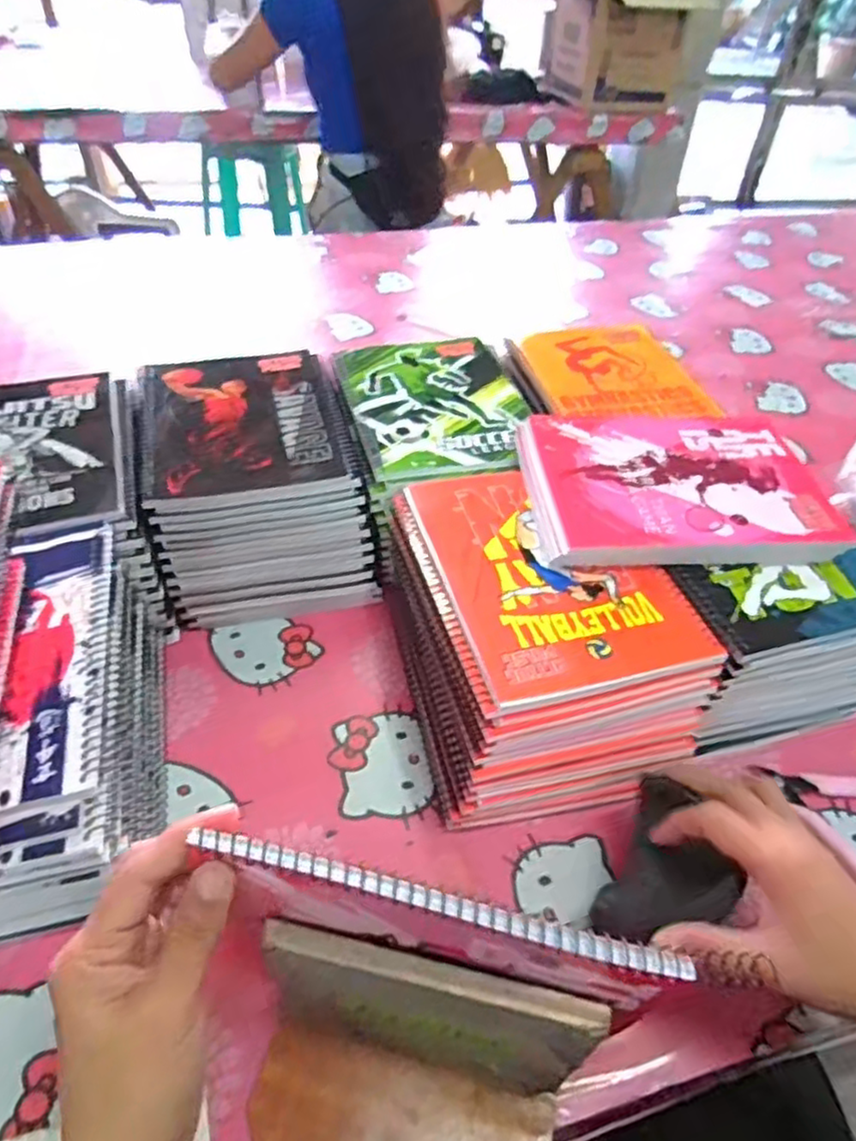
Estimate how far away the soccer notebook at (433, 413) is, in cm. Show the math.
Edge pixels: (348, 411), (532, 411)
Actual size ~ 16.0 cm
Apparent size = 532 - 348 = 184 px
Focal length ~ 690 px
Distance from the camera = focal length * actual size / apparent size = 690 * 16.0 / 184 = 60.0 cm
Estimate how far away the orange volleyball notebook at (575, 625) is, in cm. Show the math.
Edge pixels: (396, 498), (726, 658)
Actual size ~ 24.6 cm
Apparent size = sqrt((726 - 396)**2 + (658 - 498)**2) = 367 px
Distance from the camera = focal length * actual size / apparent size = 690 * 24.6 / 367 = 46.3 cm
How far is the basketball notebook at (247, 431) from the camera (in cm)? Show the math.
Edge pixels: (142, 474), (353, 474)
Actual size ~ 17.3 cm
Apparent size = 353 - 142 = 211 px
Distance from the camera = focal length * actual size / apparent size = 690 * 17.3 / 211 = 56.6 cm
